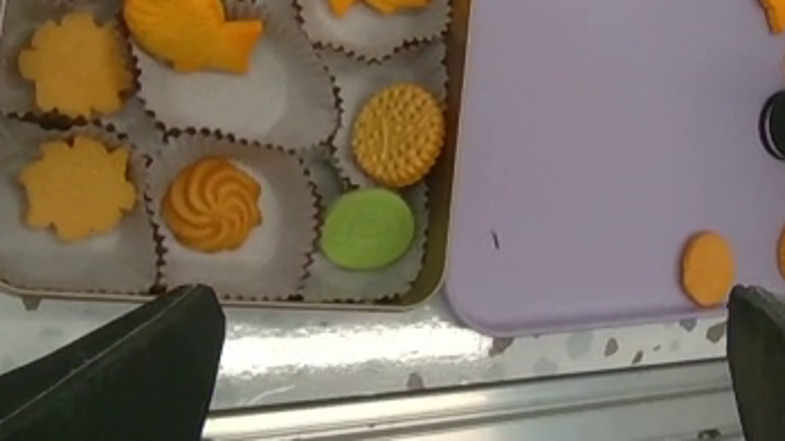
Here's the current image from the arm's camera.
Operator: Hey, quick one: is the orange cookie near (707, 266) or the swirl near (212, 203) closer to the gripper's fingertips? Format: JSON
Robot: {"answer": "swirl"}
Operator: Hey, the place where the purple tray near (626, 59) is: how would the swirl near (212, 203) have to move to get there, in the camera's left/right, up/down and forward/back? In cm, please. Use signs: + is right and down and forward. Format: JSON
Robot: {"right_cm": 19.4, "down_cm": -7.6, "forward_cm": 12.7}
